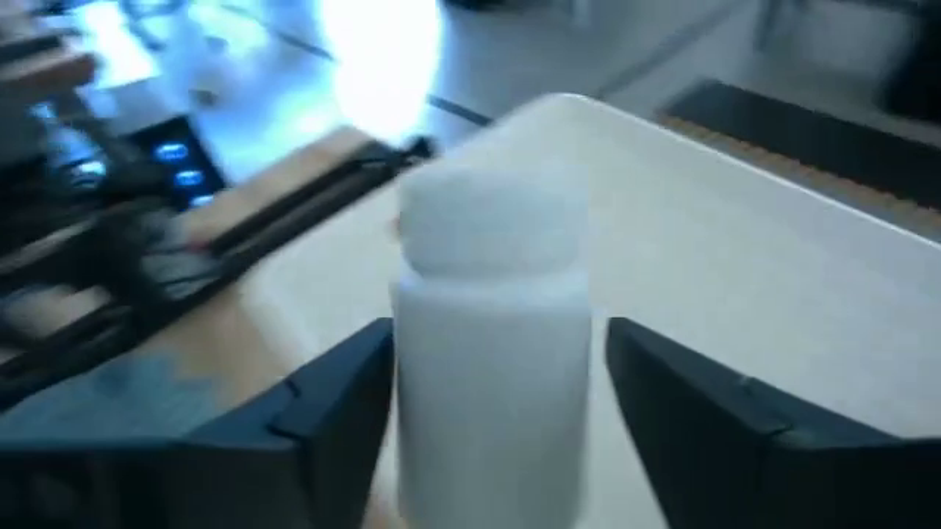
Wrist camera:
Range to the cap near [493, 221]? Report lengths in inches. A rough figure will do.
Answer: 3
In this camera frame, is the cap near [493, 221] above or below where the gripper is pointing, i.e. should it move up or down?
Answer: up
